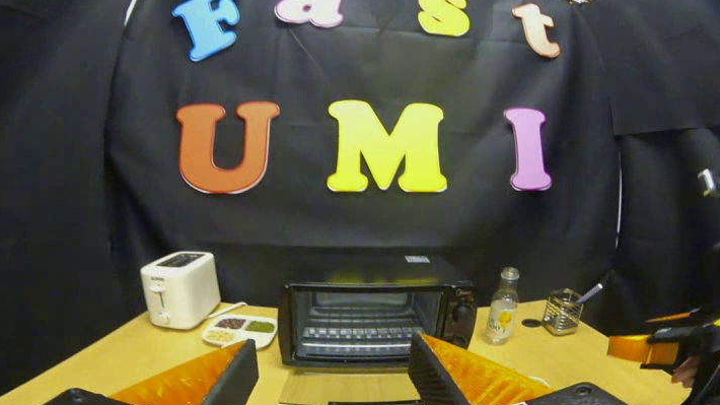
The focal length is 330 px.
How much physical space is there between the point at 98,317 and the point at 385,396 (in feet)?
2.901

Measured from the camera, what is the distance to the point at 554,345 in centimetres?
51.7

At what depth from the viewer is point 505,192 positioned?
89.4cm

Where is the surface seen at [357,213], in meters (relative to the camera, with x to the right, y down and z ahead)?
(-0.006, 0.034, 0.877)

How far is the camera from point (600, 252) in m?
0.912

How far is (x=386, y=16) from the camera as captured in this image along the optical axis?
881mm

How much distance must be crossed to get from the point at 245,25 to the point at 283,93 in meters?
0.314

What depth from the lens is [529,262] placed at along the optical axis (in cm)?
89.2

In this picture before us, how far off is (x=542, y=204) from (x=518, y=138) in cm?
24.0

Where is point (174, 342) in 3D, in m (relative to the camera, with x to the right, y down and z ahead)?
(-0.369, 0.325, 0.522)

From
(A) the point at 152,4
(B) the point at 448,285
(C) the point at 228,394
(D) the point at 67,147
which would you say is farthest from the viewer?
(A) the point at 152,4

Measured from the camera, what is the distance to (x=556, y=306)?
589mm

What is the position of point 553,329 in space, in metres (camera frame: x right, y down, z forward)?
(0.424, 0.307, 0.561)

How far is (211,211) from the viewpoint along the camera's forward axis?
824 millimetres

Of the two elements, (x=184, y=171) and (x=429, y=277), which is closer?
(x=429, y=277)

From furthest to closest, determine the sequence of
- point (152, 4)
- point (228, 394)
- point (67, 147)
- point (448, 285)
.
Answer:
point (152, 4)
point (67, 147)
point (448, 285)
point (228, 394)

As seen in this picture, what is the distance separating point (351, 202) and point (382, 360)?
0.495m

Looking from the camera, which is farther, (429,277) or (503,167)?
(503,167)

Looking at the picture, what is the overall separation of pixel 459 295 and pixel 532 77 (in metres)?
0.896

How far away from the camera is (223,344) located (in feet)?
1.709

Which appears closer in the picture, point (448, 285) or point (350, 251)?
point (448, 285)

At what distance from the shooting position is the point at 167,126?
2.654 ft

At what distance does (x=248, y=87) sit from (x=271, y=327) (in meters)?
0.727
